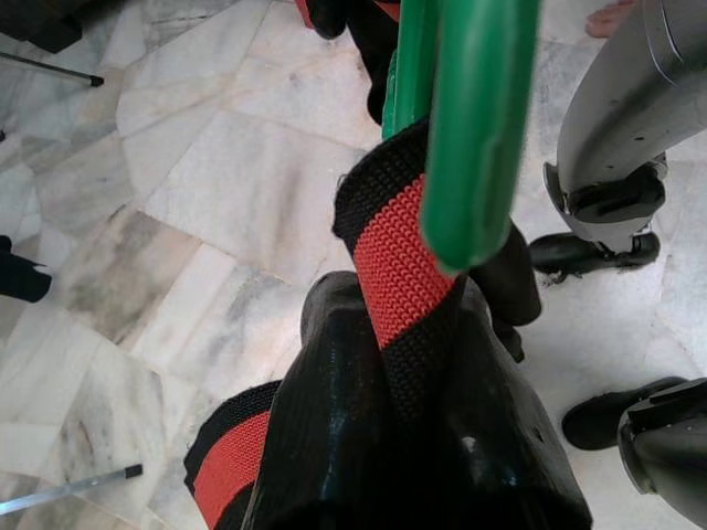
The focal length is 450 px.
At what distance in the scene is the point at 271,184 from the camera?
3.302 feet

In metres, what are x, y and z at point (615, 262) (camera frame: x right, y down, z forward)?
(0.402, -0.002, 0.689)

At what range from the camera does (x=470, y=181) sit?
61 millimetres

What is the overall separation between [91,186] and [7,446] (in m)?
0.674

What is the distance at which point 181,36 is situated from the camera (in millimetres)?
1217

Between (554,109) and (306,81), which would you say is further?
(306,81)

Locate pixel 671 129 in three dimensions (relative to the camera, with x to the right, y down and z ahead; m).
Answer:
(0.196, -0.083, 0.276)

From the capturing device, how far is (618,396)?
2.109ft

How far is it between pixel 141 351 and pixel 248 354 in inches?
10.94

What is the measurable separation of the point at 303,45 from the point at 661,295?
3.035 ft

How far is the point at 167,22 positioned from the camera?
4.097 feet

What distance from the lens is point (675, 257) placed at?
0.685 meters

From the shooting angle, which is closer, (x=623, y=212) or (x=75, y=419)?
(x=623, y=212)

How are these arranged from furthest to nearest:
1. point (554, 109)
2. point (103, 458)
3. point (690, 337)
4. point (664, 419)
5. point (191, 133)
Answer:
1. point (191, 133)
2. point (103, 458)
3. point (554, 109)
4. point (690, 337)
5. point (664, 419)

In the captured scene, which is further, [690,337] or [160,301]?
[160,301]

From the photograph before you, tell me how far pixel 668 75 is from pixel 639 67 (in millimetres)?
18

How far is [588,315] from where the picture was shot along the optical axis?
70.3 centimetres

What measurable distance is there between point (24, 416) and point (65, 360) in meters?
0.169

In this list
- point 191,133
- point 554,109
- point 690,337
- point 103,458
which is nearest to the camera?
point 690,337

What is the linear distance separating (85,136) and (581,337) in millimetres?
1330

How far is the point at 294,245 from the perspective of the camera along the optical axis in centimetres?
94.8

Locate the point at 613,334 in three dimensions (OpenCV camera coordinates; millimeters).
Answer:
(397, 110, 685)

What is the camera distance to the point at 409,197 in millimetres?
60
